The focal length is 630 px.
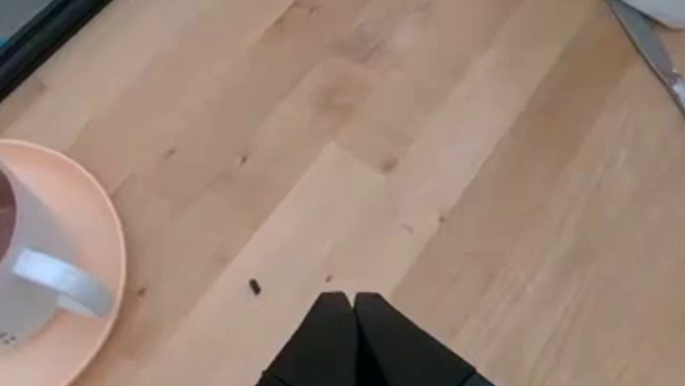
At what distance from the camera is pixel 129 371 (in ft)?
1.208

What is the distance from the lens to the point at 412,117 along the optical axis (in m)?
0.457

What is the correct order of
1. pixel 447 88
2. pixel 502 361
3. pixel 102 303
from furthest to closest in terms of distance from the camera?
pixel 447 88, pixel 502 361, pixel 102 303

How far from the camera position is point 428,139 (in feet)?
1.478

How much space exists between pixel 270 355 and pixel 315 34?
0.794 feet

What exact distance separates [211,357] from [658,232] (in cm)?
30.3

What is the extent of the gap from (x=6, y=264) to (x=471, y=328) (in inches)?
10.55

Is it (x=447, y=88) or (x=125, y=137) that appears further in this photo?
(x=447, y=88)

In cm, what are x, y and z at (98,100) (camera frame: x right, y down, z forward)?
(-17.5, -6.6, 44.4)

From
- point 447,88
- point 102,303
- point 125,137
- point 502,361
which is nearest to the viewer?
point 102,303

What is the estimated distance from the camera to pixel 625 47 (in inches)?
19.57

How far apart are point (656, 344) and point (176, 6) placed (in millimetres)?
407

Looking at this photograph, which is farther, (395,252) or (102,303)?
(395,252)

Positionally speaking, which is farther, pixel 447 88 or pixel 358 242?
pixel 447 88

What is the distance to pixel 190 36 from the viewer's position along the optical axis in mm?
472

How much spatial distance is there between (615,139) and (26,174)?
0.406m

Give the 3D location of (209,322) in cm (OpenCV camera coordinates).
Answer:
(-8.3, 8.1, 38.5)

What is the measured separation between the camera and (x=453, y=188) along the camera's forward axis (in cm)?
43.6

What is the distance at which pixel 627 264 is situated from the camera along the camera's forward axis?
0.422 metres

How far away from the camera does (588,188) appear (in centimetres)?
44.4

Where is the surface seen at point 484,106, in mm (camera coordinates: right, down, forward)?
(101, -62, 465)

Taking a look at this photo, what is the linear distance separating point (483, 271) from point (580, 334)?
0.228ft

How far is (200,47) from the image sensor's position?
0.468 m
